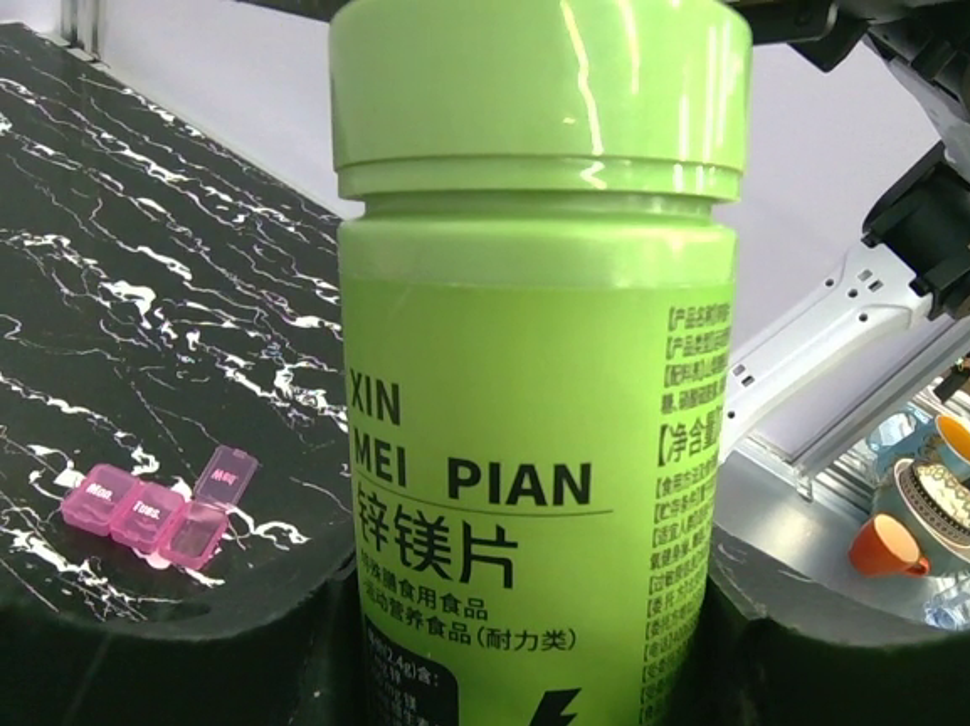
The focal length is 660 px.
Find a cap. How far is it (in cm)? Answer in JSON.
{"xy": [458, 93], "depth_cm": 6.1}
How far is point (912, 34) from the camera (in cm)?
22.3
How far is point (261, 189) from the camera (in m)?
0.707
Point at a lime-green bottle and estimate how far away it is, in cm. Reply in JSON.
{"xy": [540, 152], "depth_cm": 6.2}
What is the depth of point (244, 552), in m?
0.436
